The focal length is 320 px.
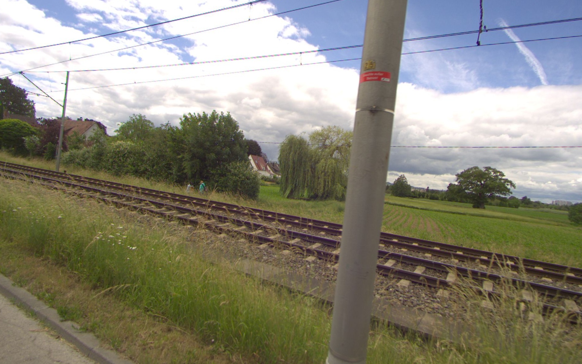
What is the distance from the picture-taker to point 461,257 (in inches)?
327

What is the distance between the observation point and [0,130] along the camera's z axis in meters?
53.6

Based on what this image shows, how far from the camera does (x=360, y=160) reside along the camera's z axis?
1721 mm

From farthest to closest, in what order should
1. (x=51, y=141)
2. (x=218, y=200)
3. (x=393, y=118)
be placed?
1. (x=51, y=141)
2. (x=218, y=200)
3. (x=393, y=118)

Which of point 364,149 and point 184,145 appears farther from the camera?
point 184,145

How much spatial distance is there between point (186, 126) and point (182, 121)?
26.8 inches

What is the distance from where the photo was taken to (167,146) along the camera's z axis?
106 ft

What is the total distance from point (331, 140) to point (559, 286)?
54.1 meters

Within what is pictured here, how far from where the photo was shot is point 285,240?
8.80 metres

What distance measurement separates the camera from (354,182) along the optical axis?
1.73m

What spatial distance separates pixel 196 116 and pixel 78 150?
97.1 ft

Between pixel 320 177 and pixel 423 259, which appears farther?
pixel 320 177

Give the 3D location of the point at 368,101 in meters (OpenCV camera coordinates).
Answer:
(0.41, -0.41, 1.70)

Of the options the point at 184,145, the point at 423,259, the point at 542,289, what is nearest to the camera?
the point at 542,289

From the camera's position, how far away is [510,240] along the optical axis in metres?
29.1

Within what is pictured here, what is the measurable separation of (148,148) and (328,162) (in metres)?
27.9

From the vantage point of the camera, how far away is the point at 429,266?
279 inches

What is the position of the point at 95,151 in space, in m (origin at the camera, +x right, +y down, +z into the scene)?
(-23.59, -3.55, 39.48)

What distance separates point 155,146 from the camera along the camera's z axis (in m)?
31.8

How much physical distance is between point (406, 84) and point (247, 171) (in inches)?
1014

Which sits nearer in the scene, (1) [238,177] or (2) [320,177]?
(1) [238,177]

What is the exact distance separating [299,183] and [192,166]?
1074 inches

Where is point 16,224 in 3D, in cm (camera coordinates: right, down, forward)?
(-440, 66, 527)
